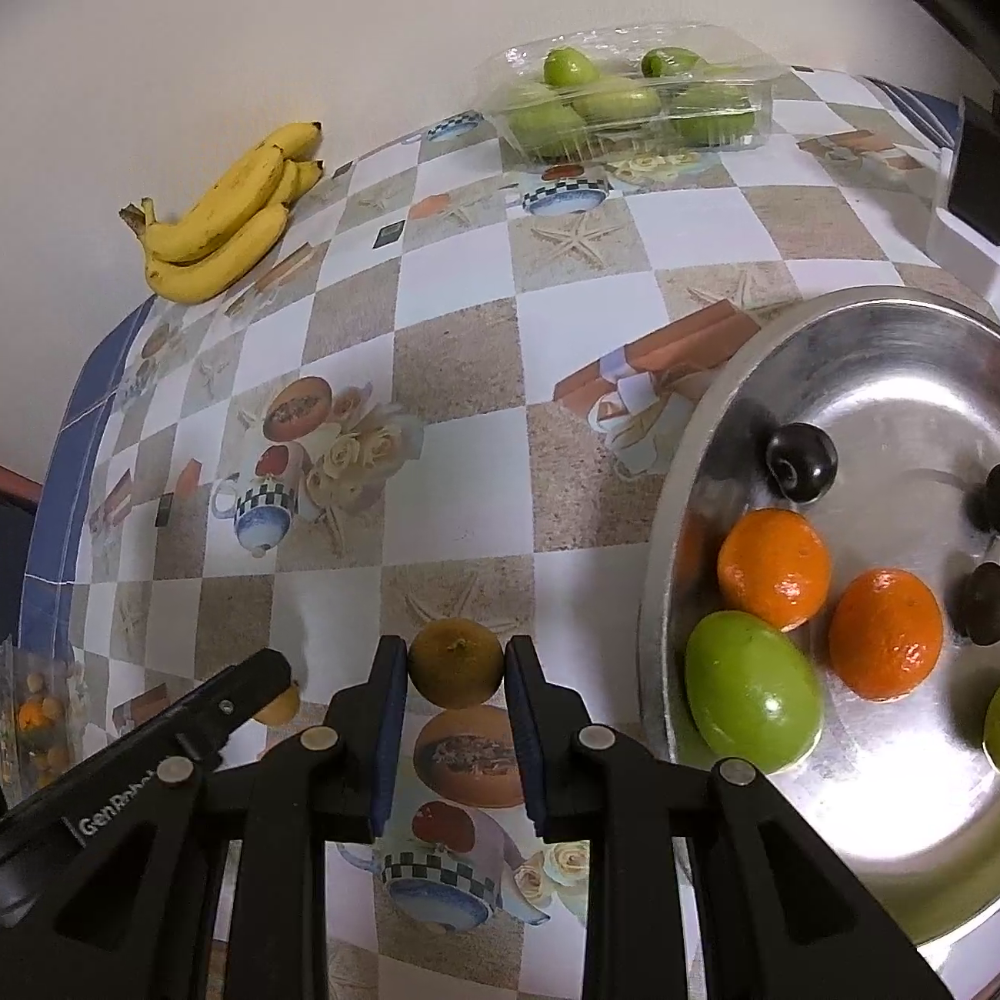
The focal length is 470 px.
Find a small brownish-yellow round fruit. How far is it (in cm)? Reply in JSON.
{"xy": [457, 664], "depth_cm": 11.3}
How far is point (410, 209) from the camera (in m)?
0.263
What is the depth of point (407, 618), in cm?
18.8
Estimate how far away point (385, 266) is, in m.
0.252
